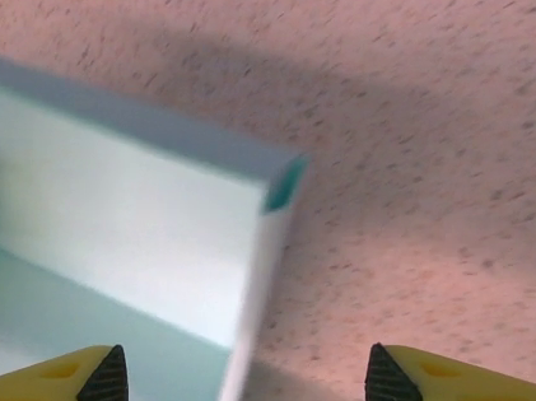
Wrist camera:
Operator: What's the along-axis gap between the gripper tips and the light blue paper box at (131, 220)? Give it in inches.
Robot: I'd say 4.5 in.
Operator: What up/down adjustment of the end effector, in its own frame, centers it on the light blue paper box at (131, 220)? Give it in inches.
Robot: The TCP, moving up or down in gripper coordinates to center on the light blue paper box at (131, 220), needs to go 1.4 in down.
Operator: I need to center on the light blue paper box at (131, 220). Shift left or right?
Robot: For the light blue paper box at (131, 220), it's left.
